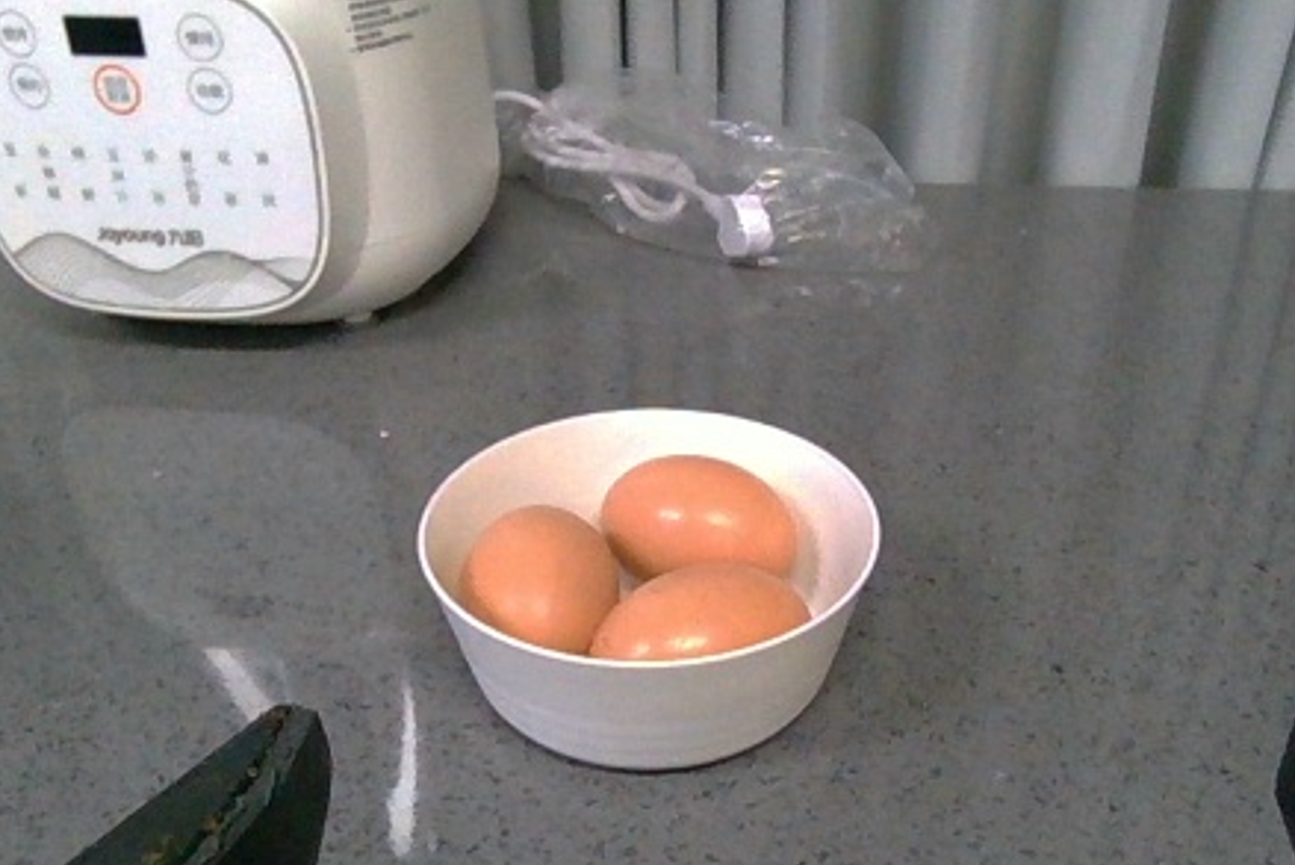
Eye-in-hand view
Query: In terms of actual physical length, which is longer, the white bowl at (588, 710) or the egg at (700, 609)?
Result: The white bowl.
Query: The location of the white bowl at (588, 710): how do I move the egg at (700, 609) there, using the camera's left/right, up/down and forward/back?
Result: Left 26 mm, down 22 mm, back 7 mm.
